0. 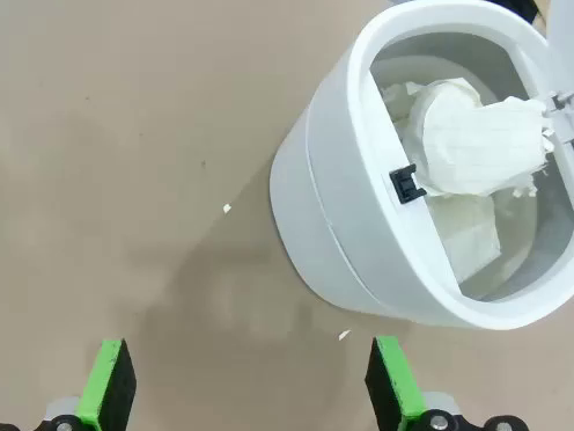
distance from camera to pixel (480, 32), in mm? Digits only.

167

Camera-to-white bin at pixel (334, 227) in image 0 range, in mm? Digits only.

175

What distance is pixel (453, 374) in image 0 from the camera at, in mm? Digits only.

271

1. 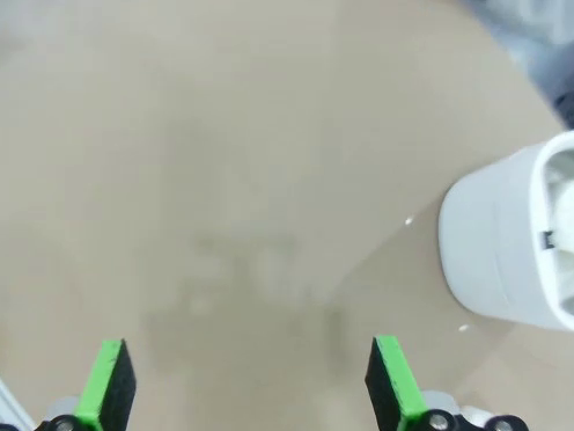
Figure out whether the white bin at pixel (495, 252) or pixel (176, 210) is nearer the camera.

white bin at pixel (495, 252)

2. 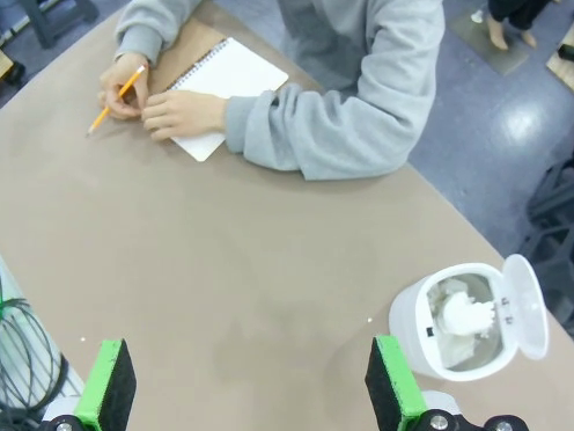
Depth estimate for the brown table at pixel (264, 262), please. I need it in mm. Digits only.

599

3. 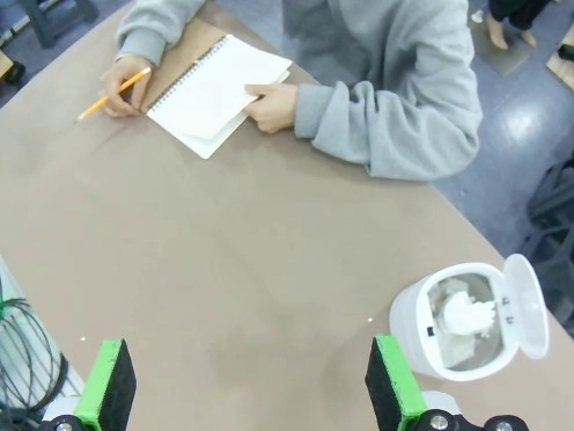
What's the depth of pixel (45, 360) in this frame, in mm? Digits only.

687

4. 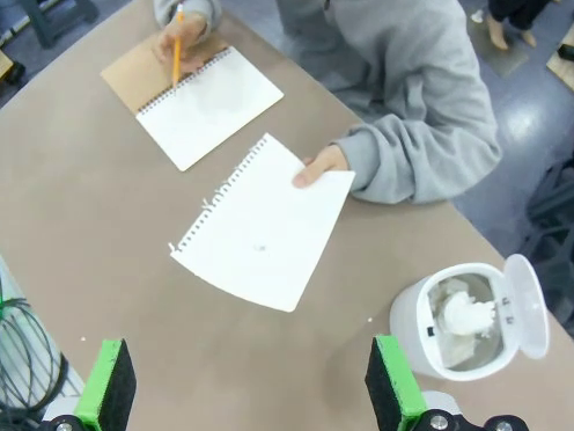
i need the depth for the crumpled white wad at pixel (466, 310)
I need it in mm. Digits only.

458

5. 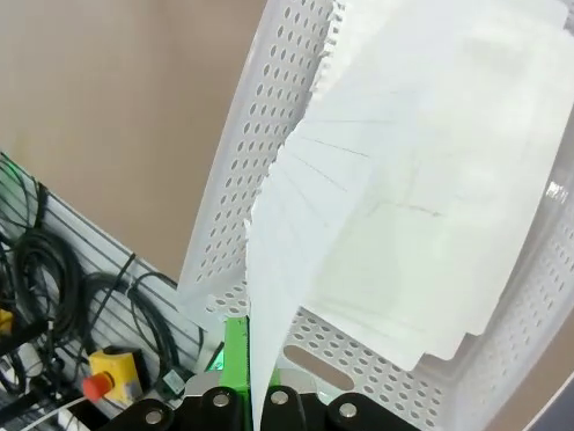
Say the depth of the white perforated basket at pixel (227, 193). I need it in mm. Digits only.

261

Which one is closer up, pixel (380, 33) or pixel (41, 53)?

pixel (380, 33)

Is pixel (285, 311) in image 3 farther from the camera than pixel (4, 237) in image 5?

no

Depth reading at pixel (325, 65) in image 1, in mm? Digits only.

363

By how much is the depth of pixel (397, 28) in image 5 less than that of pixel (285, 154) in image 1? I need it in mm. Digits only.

99

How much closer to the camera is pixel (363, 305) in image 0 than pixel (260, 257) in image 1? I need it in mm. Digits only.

126

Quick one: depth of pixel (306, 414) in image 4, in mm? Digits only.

535

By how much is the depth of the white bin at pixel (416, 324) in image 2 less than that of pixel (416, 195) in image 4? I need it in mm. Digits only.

152

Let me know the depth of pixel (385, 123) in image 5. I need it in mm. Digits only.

264

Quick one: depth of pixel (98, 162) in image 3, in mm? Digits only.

650

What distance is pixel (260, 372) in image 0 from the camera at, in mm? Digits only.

242

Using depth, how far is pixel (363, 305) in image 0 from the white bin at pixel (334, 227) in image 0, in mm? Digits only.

59

